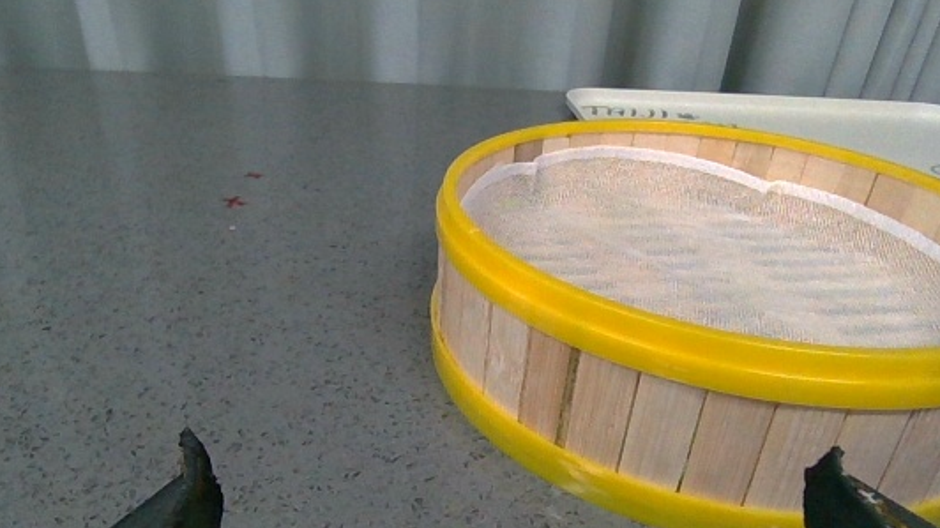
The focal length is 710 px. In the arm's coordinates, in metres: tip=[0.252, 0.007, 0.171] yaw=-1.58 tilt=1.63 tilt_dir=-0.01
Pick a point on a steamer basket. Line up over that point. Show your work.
Steamer basket: pixel (682, 426)
Where the gripper would land: below the picture
Gap right in the picture ≈ 0.058 m
Gap up in the picture ≈ 0.081 m
Picture right, in the arm's axes = (cos(yaw), sin(yaw)) = (cos(-1.58), sin(-1.58)) = (-0.009, -1.000)
Picture up, in the arm's axes = (-sin(yaw), cos(yaw)) = (1.000, -0.009)
Move = gap right * picture right + gap up * picture up = 0.058 * (-0.009, -1.000) + 0.081 * (1.000, -0.009) = (0.080, -0.059) m
Goal = tip + move = (0.252, 0.007) + (0.080, -0.059) = (0.332, -0.052) m
Length of the move = sqrt(0.080^2 + (-0.059)^2) = 0.099 m
Already lined up (within 0.02 m)? 0.099 >= 0.02, so no
